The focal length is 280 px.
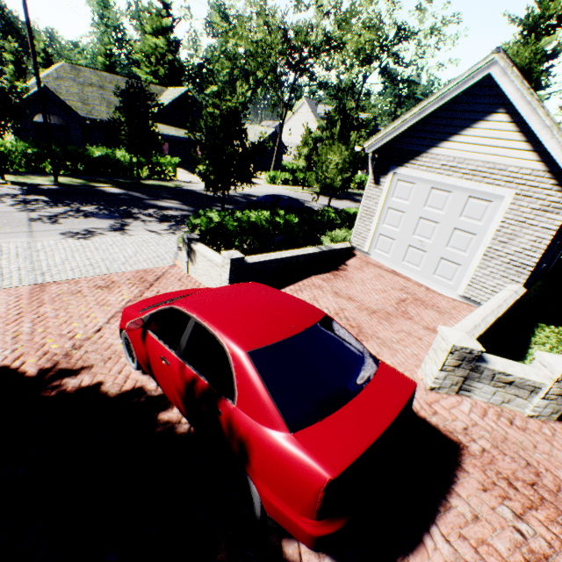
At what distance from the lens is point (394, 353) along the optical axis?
522 cm

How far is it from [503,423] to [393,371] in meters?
2.24

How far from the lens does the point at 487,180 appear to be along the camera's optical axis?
732 cm

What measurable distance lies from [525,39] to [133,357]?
1040 inches

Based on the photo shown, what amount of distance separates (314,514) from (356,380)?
115 centimetres

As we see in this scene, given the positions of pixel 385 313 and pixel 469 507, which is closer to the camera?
pixel 469 507

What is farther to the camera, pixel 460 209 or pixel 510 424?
pixel 460 209

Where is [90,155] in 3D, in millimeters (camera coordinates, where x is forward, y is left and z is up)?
(19641, 13349, 8746)

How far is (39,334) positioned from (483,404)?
7.91 m

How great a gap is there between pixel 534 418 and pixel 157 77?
72284mm

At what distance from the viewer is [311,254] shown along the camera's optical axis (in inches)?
357

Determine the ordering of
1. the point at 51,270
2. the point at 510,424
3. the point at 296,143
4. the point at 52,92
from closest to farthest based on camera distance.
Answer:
the point at 510,424 → the point at 51,270 → the point at 52,92 → the point at 296,143

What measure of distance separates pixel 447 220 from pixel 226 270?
258 inches

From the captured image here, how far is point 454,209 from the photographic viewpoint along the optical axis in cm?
805

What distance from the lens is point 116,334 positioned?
571 centimetres

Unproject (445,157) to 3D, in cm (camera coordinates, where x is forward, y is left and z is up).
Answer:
(795, -466, 349)

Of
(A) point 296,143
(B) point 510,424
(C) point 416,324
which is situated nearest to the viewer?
(B) point 510,424

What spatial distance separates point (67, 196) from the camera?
15.3 m

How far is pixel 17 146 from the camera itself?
17.3 m

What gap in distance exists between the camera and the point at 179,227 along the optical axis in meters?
13.8

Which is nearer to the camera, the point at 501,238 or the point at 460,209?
the point at 501,238

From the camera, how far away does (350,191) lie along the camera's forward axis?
3716 centimetres

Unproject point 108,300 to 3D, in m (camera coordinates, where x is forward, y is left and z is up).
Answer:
(7.13, 4.38, -0.50)
